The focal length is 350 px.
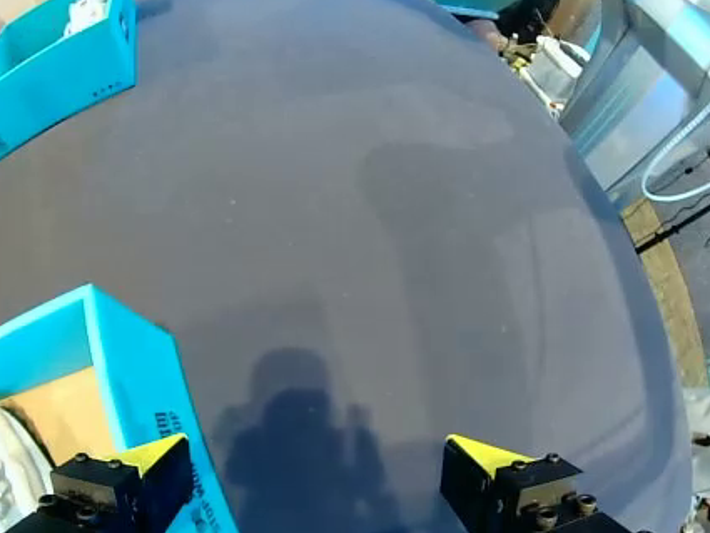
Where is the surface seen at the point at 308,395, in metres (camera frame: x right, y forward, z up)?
(-0.040, 0.295, -0.113)

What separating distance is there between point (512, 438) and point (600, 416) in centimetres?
14.4

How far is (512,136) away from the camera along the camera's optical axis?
47.0 centimetres

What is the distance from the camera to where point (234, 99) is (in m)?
0.423

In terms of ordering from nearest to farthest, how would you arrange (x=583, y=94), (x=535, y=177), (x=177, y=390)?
(x=177, y=390)
(x=535, y=177)
(x=583, y=94)

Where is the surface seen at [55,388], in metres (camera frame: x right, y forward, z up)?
(-0.302, 0.246, -0.116)

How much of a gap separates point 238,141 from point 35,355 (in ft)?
1.050

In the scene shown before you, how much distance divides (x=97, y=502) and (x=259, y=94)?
0.484 m

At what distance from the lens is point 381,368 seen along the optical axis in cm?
31.4

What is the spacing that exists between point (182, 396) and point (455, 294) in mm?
279

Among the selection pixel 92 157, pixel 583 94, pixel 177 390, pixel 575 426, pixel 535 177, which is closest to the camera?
pixel 177 390

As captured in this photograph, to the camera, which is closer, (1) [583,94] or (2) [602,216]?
(2) [602,216]

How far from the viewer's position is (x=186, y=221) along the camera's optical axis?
0.343 m

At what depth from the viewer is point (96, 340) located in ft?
0.509

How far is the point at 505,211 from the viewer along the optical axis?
409mm

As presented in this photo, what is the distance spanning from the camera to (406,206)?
1.269 feet

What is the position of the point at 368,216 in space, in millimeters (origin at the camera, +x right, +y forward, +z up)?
(15, 374, 53)

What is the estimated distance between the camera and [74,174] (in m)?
0.349

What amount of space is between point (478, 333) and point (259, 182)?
28.1 centimetres

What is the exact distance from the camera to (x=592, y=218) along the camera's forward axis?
1.439ft

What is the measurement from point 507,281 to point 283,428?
27.9 centimetres

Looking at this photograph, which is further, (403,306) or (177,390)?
(403,306)

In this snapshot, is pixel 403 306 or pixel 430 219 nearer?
pixel 403 306
